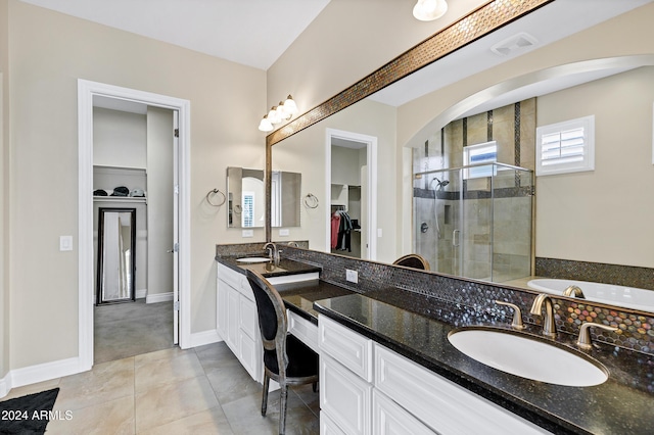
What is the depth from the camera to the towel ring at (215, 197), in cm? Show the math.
Edge pixels: (205, 197), (226, 197)
Real size across the view ≈ 21.3 cm
Apparent size = 226 - 205 = 21 px
Focal length ≈ 310 px
Distance from the camera = focal length × real size / apparent size = 310 × 21.3 / 21 = 314.4 cm
